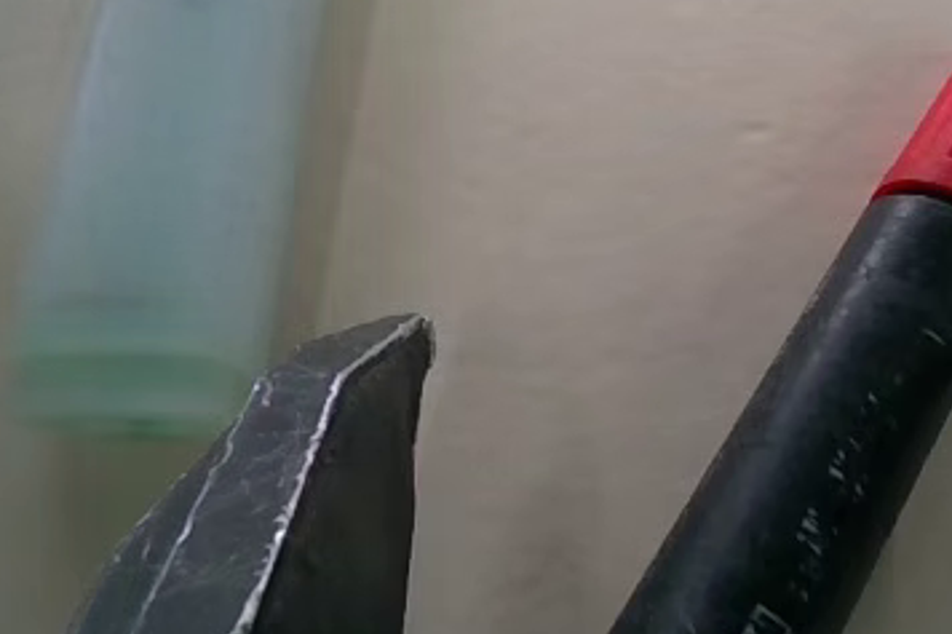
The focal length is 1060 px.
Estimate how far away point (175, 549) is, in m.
0.062
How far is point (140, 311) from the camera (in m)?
0.105
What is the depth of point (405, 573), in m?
0.089
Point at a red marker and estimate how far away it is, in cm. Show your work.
Pixel: (849, 402)
Edges: (760, 386), (912, 475)
Size in pixels = √((912 - 760)² + (475 - 386)²) = 176 px
Real size ≈ 1.8 cm
Depth = focal length · real size / size in pixels = 1060 · 1.8 / 176 = 10.8 cm
